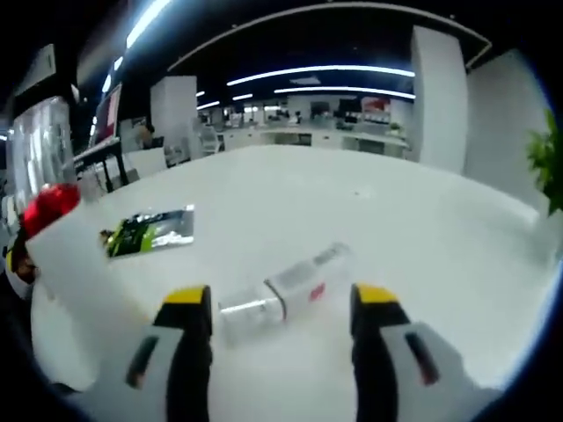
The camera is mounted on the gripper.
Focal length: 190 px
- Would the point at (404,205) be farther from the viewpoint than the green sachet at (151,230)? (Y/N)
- Y.
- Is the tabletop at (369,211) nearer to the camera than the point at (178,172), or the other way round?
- The tabletop at (369,211).
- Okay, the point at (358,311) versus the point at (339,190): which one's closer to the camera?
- The point at (358,311).
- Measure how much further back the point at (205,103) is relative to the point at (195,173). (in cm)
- 401.2 cm.
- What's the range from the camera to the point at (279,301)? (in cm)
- 11.7 cm.
